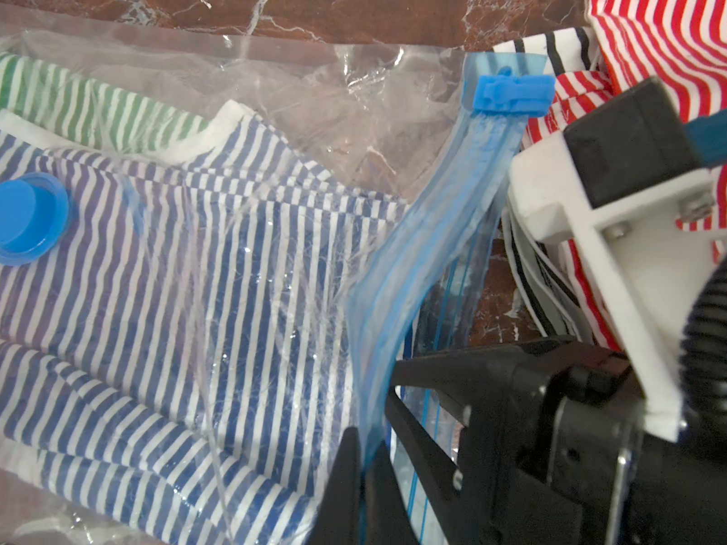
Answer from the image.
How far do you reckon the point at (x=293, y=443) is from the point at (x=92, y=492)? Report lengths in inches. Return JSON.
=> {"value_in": 4.5}
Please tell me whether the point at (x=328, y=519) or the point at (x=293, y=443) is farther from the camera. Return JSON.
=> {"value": "point at (x=293, y=443)"}
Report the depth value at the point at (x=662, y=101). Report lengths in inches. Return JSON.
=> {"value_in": 2.9}
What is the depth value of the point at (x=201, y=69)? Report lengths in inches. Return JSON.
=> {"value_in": 8.1}
